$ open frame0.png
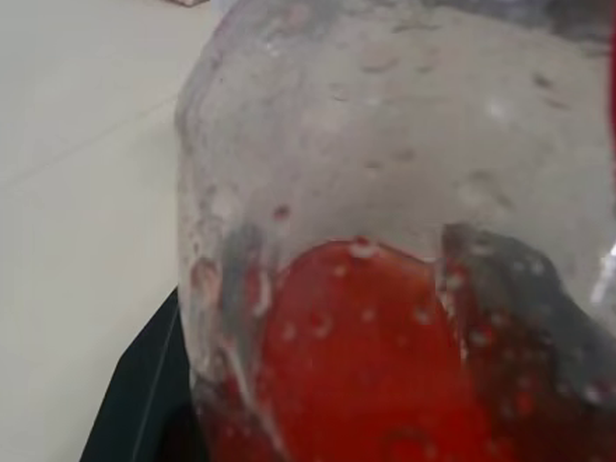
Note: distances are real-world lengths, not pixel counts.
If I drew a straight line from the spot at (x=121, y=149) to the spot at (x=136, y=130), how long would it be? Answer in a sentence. Going straight from the spot at (x=121, y=149) to the spot at (x=136, y=130) covers 2.1 cm.
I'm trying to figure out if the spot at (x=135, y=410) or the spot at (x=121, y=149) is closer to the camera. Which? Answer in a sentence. Measured from the camera, the closer of the spot at (x=135, y=410) and the spot at (x=121, y=149) is the spot at (x=135, y=410).
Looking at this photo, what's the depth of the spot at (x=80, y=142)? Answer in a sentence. The spot at (x=80, y=142) is at a depth of 34.1 cm.
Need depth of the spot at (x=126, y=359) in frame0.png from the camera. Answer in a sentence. Relative to the camera, the spot at (x=126, y=359) in frame0.png sits at a depth of 7.8 cm.
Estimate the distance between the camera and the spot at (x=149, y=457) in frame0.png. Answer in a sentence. The distance between the lens and the spot at (x=149, y=457) in frame0.png is 6.2 cm.
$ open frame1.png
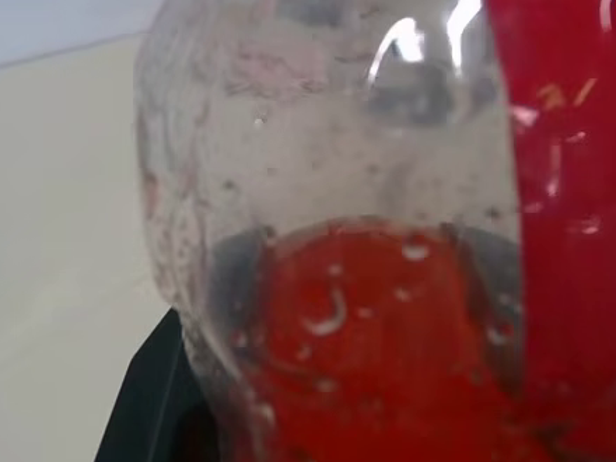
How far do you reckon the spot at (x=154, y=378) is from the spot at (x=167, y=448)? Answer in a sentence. The spot at (x=167, y=448) lies at a distance from the spot at (x=154, y=378) of about 0.9 cm.
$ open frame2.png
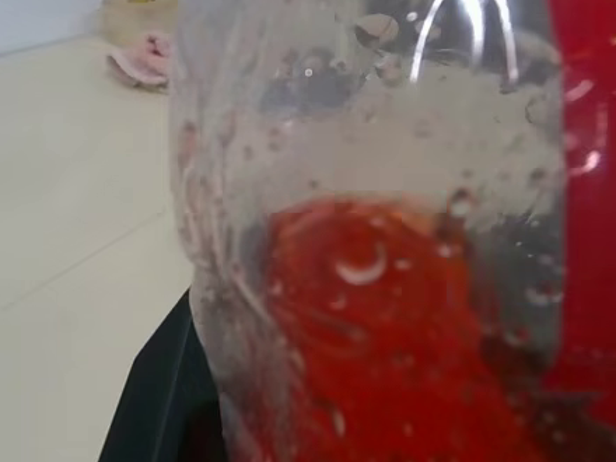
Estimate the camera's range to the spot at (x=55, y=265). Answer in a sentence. From the lens, the spot at (x=55, y=265) is about 32.6 cm away.
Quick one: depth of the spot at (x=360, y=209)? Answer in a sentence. From where the picture was taken, the spot at (x=360, y=209) is about 7.7 cm away.
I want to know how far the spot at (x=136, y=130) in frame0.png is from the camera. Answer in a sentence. As far as I can tell, the spot at (x=136, y=130) in frame0.png is 35.4 cm from the camera.
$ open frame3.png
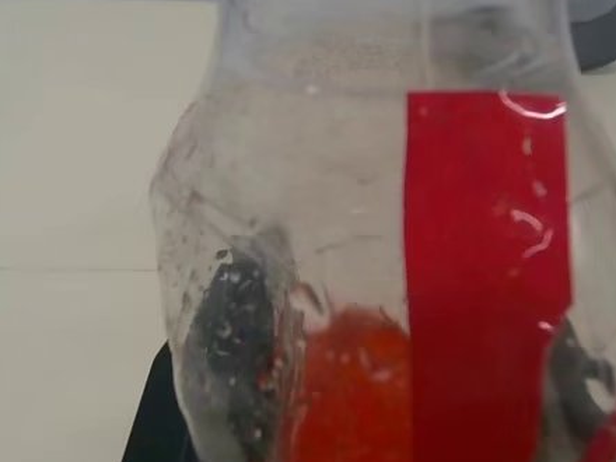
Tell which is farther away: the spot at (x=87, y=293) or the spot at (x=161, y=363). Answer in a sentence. Between the spot at (x=87, y=293) and the spot at (x=161, y=363), the greater distance from the camera belongs to the spot at (x=87, y=293).
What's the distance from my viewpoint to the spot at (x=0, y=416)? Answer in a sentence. The camera sees the spot at (x=0, y=416) at a depth of 17.4 cm.
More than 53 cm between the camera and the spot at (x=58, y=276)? no
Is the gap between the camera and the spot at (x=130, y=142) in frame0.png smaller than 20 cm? no
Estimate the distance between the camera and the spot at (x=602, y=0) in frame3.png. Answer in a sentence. From where the picture was taken, the spot at (x=602, y=0) in frame3.png is about 37.9 cm away.
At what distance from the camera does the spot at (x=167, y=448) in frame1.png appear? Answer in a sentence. The camera depth at the spot at (x=167, y=448) in frame1.png is 6.1 cm.
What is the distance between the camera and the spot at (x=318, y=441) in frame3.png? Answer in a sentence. The range from the camera to the spot at (x=318, y=441) in frame3.png is 5.7 cm.
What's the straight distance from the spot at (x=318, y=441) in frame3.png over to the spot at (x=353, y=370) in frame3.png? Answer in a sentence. The spot at (x=353, y=370) in frame3.png lies at a distance from the spot at (x=318, y=441) in frame3.png of about 0.9 cm.
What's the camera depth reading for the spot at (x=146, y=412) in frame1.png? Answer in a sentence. The camera depth at the spot at (x=146, y=412) in frame1.png is 6.4 cm.
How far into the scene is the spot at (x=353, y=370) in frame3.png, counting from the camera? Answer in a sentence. The spot at (x=353, y=370) in frame3.png has a depth from the camera of 6.4 cm.
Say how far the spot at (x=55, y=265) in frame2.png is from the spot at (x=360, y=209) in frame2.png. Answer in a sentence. The vector from the spot at (x=55, y=265) in frame2.png to the spot at (x=360, y=209) in frame2.png has a length of 29.5 cm.
